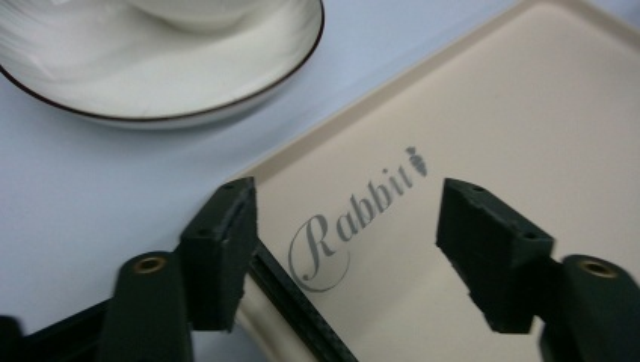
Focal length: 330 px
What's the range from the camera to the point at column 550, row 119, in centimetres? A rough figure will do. 23 cm
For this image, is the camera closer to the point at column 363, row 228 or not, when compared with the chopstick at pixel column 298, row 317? no
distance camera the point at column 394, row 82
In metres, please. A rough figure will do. 0.21 m
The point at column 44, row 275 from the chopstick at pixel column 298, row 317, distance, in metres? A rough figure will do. 0.11 m
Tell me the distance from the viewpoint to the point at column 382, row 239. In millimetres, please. 168 mm
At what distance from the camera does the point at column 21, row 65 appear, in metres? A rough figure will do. 0.17 m
